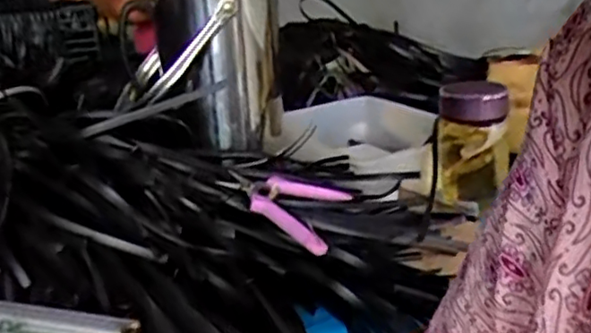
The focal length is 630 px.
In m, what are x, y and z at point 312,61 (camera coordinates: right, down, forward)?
(0.029, -0.186, 1.117)

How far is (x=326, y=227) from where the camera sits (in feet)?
2.176

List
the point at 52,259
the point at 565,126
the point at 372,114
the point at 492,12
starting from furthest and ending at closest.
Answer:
the point at 492,12, the point at 372,114, the point at 52,259, the point at 565,126

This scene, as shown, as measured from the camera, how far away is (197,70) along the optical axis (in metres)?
0.713

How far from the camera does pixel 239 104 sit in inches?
29.90

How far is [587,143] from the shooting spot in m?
0.207

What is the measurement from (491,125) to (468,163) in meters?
0.051

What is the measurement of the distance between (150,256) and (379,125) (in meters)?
0.568

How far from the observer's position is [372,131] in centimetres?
102.3

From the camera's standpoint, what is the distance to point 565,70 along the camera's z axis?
0.224 m

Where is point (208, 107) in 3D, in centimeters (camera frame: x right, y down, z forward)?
(-10.0, -6.7, 72.4)

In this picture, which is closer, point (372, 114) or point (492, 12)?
point (372, 114)

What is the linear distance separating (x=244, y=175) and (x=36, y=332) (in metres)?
0.284

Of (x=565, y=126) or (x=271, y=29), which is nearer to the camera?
(x=565, y=126)

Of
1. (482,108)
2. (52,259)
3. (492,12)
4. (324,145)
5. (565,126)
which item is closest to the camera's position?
(565,126)

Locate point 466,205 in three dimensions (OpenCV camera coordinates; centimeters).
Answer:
(19.7, 4.5, 72.8)

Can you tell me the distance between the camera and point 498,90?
0.699 m

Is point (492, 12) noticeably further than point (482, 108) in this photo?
Yes

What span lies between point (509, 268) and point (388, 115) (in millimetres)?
822

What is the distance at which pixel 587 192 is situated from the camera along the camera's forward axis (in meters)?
0.206

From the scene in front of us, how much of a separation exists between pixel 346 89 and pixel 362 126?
15.3 cm

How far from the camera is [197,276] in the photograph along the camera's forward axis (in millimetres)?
552

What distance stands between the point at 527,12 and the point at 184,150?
2.746 ft
